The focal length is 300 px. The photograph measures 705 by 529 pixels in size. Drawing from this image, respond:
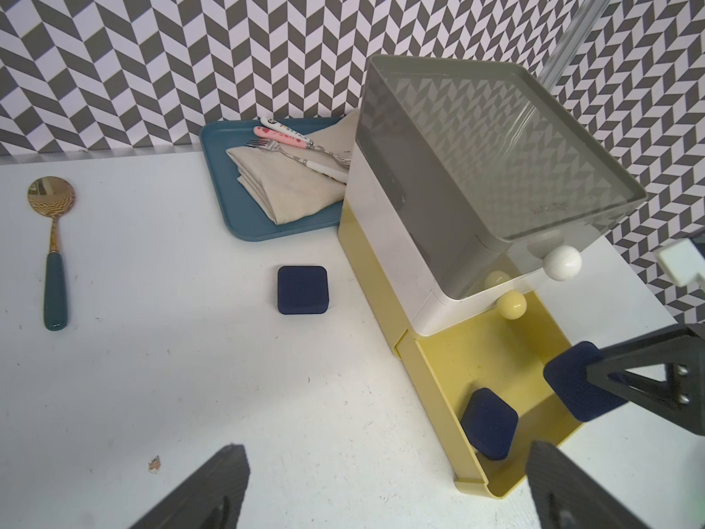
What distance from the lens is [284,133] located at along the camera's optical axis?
1.619 feet

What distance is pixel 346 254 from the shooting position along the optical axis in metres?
0.411

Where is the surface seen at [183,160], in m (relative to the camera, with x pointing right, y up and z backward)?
(-0.244, 0.140, -0.460)

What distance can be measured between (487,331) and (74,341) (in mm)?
475

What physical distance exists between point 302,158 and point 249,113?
0.107 metres

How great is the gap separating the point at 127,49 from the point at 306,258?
30.5cm

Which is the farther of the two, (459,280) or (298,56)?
(298,56)

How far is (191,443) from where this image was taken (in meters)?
0.278

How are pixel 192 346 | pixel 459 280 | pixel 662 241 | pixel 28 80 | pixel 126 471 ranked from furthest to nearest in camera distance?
pixel 662 241 → pixel 28 80 → pixel 192 346 → pixel 126 471 → pixel 459 280

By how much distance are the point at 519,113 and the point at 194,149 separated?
45.3 cm

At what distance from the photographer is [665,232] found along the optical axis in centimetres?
55.4

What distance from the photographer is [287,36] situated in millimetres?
436

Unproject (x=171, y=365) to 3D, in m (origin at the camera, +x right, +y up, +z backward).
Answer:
(-0.185, -0.099, -0.310)

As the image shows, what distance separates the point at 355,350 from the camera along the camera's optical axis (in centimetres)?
35.5

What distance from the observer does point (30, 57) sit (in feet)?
1.175

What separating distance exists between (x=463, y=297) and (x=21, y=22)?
50.0cm

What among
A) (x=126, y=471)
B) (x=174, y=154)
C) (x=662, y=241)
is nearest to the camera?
(x=126, y=471)

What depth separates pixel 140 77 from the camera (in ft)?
1.337

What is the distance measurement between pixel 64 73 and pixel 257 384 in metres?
0.400

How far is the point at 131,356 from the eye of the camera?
1.013 ft

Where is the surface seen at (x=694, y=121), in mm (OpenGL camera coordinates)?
(605, 241, -499)

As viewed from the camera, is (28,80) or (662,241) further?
(662,241)

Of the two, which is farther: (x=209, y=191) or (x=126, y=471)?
(x=209, y=191)
